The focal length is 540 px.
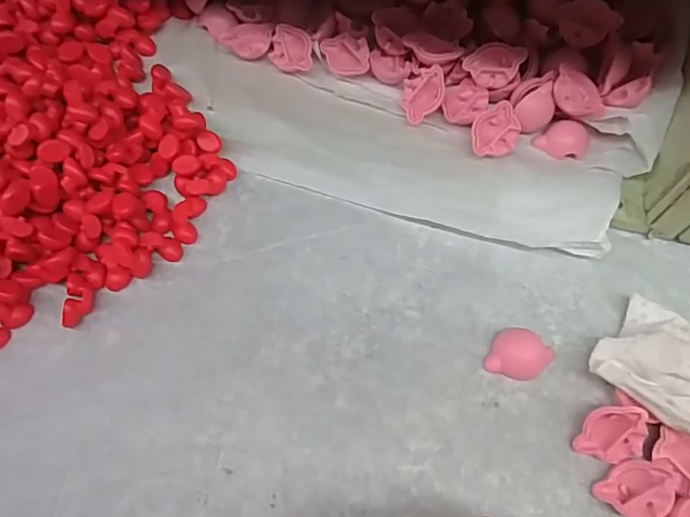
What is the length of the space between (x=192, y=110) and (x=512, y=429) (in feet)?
0.908

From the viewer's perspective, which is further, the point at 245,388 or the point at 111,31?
the point at 111,31

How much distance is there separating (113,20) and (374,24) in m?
0.174

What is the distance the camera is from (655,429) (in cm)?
27.8

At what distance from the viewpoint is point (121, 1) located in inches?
14.70

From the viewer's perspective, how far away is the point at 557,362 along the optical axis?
0.304 m

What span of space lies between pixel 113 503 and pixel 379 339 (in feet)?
0.529

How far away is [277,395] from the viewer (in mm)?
293

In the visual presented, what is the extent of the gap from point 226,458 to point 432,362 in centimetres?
12.2

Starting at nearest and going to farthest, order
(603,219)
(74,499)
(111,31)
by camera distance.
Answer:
(74,499) < (603,219) < (111,31)

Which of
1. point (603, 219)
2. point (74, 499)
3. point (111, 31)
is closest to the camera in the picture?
point (74, 499)

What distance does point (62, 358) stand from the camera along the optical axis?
298 mm

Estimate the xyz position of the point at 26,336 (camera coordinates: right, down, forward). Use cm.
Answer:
(-18.3, 4.5, 30.8)

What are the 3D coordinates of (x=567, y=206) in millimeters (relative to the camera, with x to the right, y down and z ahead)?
(136, -32, 327)

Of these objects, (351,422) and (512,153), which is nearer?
(351,422)

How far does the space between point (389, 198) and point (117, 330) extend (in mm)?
179

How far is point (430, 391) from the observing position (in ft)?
0.970

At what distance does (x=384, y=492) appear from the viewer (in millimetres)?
274

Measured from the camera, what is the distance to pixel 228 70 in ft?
1.209

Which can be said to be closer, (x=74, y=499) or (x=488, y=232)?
(x=74, y=499)

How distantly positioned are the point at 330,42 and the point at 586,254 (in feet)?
0.708

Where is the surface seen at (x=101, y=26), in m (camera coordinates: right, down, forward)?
(-0.163, -0.156, 0.359)

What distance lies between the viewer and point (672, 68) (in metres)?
0.324
